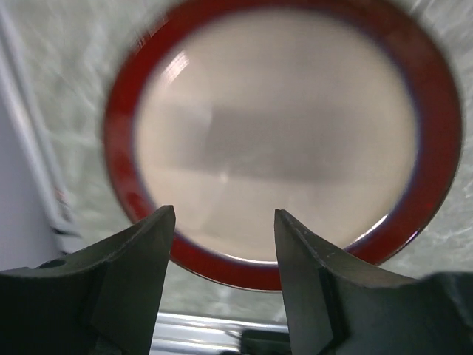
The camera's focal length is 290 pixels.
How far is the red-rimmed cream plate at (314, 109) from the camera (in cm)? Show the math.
True span ~ 21.5 cm
Edges: (104, 145), (460, 145)
Span in the image = 460 - 104 = 356 px
Depth = focal length * true span / span in the image = 290 * 21.5 / 356 = 17.5 cm
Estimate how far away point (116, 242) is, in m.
0.10
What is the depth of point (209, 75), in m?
0.17
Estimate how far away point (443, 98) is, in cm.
15.8
